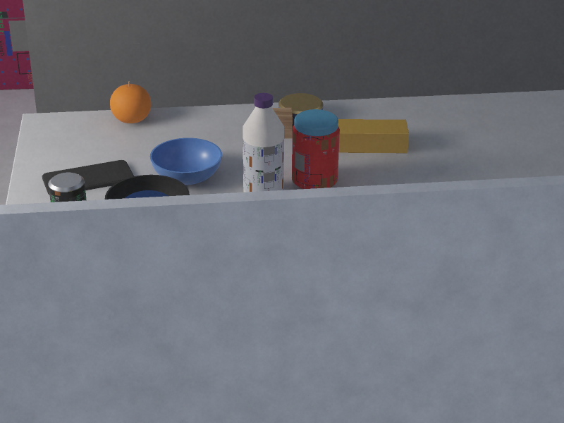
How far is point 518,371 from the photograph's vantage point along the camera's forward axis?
143.2 cm

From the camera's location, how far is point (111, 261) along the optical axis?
126.5 cm

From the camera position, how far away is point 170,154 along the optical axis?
190.9 cm

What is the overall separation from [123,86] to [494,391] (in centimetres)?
94.7

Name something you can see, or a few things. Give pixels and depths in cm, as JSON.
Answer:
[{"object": "block", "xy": [373, 136], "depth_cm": 194.3}, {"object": "bottle", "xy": [263, 147], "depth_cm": 175.2}]

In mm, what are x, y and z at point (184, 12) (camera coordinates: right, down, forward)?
(-208, -425, 2313)

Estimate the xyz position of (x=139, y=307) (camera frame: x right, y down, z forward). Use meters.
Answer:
(-0.172, 0.116, 1.305)

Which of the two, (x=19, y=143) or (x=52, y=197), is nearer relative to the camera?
(x=52, y=197)

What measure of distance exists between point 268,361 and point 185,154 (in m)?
0.635

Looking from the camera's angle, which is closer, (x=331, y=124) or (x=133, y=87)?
(x=331, y=124)

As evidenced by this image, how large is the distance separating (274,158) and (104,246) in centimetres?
56.5

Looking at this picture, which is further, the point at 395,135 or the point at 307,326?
the point at 395,135

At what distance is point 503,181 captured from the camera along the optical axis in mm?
1285

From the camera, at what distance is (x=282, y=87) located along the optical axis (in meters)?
2.435

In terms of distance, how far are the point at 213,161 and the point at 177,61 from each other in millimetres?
549

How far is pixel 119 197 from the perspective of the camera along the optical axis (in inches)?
69.83

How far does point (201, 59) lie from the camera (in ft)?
7.794

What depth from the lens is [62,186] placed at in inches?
62.70
